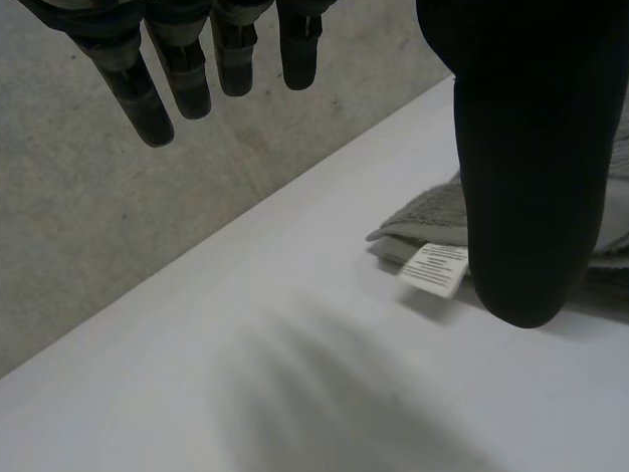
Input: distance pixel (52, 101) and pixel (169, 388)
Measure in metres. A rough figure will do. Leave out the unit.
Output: 0.43
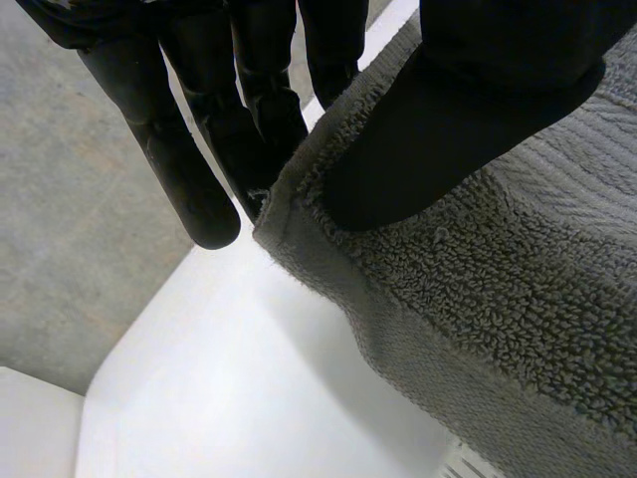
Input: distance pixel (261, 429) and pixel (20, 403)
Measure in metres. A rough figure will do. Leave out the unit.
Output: 0.32
